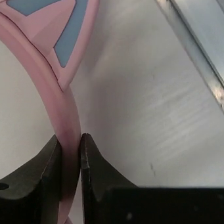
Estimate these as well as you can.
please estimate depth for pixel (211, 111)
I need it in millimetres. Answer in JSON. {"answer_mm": 157}
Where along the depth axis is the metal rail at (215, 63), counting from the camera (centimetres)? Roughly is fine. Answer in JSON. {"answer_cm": 15}
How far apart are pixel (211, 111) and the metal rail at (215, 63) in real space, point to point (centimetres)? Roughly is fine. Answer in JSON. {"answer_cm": 3}
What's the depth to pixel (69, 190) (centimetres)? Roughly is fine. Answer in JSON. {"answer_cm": 13}
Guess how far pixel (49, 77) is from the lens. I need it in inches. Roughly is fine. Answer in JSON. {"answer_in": 4}
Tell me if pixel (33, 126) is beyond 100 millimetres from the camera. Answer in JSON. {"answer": true}
